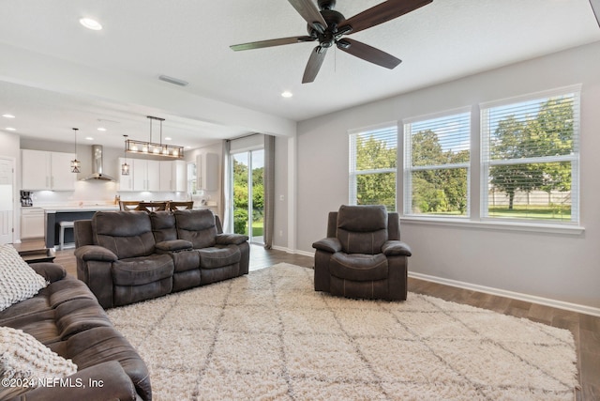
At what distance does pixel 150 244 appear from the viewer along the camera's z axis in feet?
11.9

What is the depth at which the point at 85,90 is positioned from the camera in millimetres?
3361

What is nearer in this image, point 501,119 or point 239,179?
point 501,119

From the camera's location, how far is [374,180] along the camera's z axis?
15.3 feet

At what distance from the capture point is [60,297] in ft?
6.24

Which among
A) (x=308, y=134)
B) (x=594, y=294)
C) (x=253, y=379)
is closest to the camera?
(x=253, y=379)

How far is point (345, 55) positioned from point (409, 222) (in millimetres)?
2459

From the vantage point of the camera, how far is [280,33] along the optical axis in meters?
2.72

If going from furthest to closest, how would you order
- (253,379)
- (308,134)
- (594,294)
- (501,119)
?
(308,134)
(501,119)
(594,294)
(253,379)

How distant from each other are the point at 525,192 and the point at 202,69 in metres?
4.13

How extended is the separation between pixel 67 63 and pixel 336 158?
12.8 feet

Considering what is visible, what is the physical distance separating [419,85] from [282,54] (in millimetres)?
2020

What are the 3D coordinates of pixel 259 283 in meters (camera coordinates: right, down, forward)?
(-0.54, 1.09, 3.76)

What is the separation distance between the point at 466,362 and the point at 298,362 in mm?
1183

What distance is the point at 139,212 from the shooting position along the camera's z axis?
12.4ft

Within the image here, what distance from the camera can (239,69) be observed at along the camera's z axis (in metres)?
3.47

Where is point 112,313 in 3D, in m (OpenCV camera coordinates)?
(-1.84, 1.11, 2.79)

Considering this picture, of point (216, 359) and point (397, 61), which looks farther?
point (397, 61)

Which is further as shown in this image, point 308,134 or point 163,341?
point 308,134

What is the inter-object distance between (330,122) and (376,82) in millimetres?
1518

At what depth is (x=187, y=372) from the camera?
186 centimetres

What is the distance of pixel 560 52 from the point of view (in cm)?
303

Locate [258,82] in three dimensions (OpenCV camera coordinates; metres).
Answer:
(-0.57, -1.60, 3.85)
